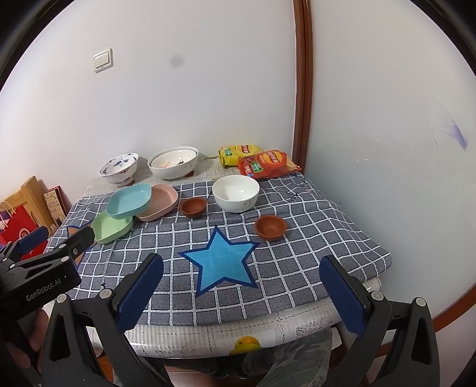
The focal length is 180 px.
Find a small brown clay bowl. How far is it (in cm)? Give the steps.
Pixel: (270, 227)
Opposite edges: (255, 227), (286, 227)
Size in pixels = 286 - 255 = 31 px
Physical size ≈ 7.1 cm
Distance = focal length · physical size / size in pixels = 180 · 7.1 / 31 = 41.2 cm
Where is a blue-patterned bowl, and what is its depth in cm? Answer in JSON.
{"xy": [119, 164], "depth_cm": 65.6}
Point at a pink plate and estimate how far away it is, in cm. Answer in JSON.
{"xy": [164, 199], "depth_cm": 52.3}
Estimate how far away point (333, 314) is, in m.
0.257
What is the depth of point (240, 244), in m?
0.395
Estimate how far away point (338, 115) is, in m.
0.516
